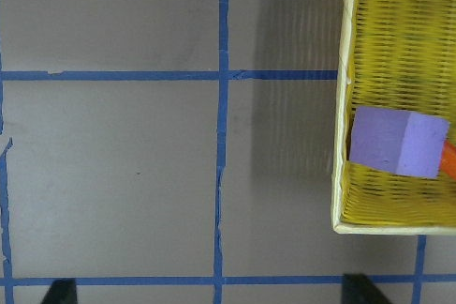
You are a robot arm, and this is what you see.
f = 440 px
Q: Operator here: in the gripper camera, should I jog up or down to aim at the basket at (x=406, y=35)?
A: up
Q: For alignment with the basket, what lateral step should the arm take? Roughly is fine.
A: right 230 mm
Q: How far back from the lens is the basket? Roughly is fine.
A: 457 mm
